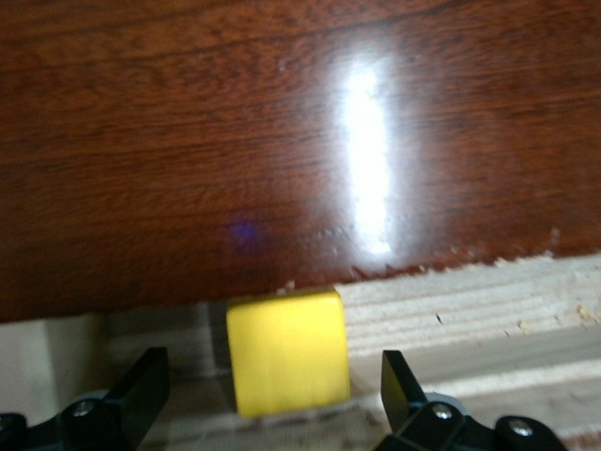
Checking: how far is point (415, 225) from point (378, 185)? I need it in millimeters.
It comes to 17mm.

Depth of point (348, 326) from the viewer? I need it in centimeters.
Roughly 21cm.

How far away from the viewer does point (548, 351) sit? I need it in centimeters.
I'd say 20cm.

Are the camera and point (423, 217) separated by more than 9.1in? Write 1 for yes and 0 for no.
0

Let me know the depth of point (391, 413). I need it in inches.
Looks like 5in.

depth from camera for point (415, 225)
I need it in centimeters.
Somewhere near 12cm.

